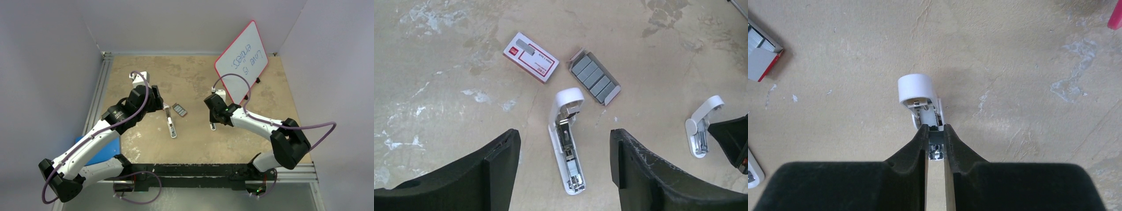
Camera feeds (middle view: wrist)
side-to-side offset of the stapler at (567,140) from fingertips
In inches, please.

0.4 inches left.

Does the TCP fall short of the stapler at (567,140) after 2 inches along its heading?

Yes.

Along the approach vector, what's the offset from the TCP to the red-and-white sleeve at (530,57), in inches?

7.5 inches.

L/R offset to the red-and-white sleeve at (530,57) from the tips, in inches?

2.4 inches left.

